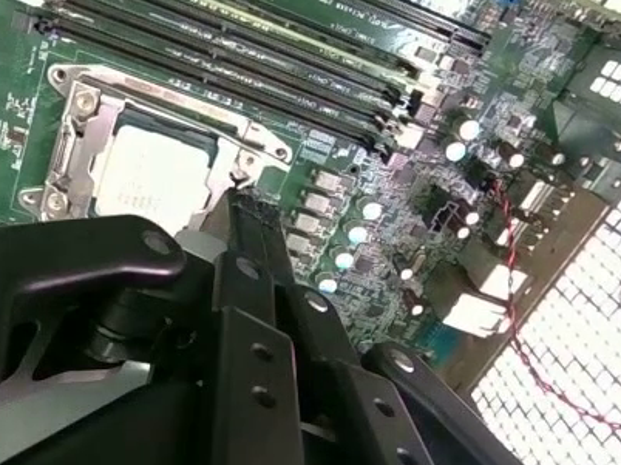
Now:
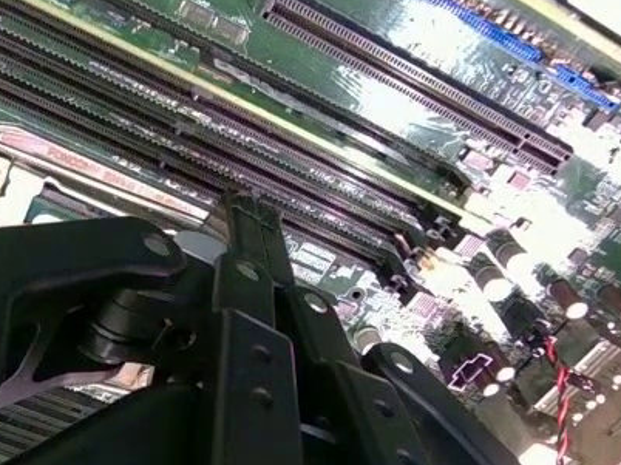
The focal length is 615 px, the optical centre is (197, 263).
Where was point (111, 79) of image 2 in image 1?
[165, 24]
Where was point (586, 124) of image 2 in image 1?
[501, 19]
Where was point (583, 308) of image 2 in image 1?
[520, 158]
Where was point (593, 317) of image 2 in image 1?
[536, 171]
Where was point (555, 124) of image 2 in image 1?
[479, 22]
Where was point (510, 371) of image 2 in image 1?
[475, 216]
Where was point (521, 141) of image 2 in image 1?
[452, 34]
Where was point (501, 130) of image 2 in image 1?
[439, 29]
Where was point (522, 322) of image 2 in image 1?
[478, 174]
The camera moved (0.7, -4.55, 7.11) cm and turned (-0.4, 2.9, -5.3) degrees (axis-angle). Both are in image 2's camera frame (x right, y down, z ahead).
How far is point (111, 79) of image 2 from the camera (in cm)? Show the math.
In image 1: (165, 24)
Lens distortion: small
Corrected for the turn = (165, 24) rotated by (0.4, -2.9, 5.3) degrees = (156, 15)
Parallax in y = 15 - 79 = -64 px
Pixels from centre = 15 - 263 = -248 px
Depth = (focal length * move down - pixels from centre * move ahead) / parallax = (615 * (-4.55) - (-248) * 7.11) / (-64) = (-2798.25 - (-1763.28)) / (-64) = -1034.97 / (-64) = 16.2 cm
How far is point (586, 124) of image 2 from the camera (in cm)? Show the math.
In image 1: (501, 19)
Lens distortion: small
Corrected for the turn = (501, 19) rotated by (0.4, -2.9, 5.3) degrees = (485, 47)
Parallax in x = 485 - 586 = -101 px
Pixels from centre = 485 - 197 = 288 px
Depth = (focal length * move right - pixels from centre * move ahead) / parallax = (615 * 0.7 - 288 * 7.11) / (-101) = (430.5 - 2047.68) / (-101) = -1617.18 / (-101) = 16.0 cm
